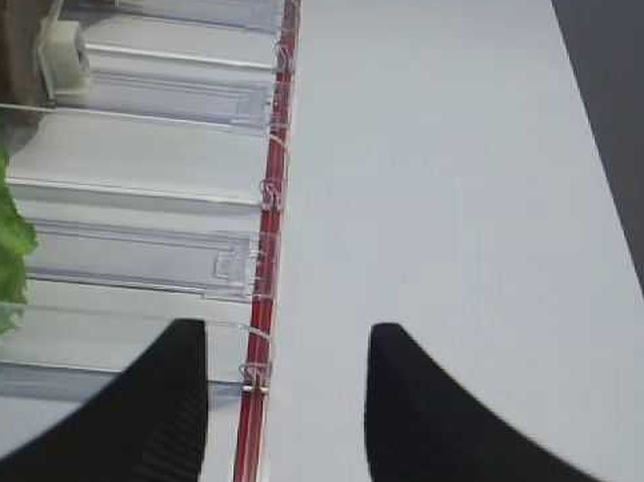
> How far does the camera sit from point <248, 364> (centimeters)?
approx. 30.4 cm
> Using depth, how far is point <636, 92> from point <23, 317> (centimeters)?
approx. 52.8 cm
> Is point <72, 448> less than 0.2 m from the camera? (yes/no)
yes
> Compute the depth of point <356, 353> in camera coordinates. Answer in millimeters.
approx. 315 mm
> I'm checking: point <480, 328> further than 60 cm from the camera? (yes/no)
no
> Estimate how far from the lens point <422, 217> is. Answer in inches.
approx. 14.5 in
